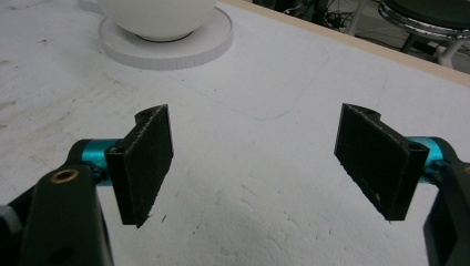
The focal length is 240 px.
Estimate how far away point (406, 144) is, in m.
0.07
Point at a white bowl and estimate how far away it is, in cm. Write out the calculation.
Pixel: (162, 20)
Edge pixels: (112, 20), (206, 20)
Apparent size = 206 - 112 = 94 px
Actual size ~ 9.9 cm
Distance = focal length * actual size / apparent size = 240 * 9.9 / 94 = 25.3 cm
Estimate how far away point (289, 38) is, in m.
0.33
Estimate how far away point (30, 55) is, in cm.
26.8
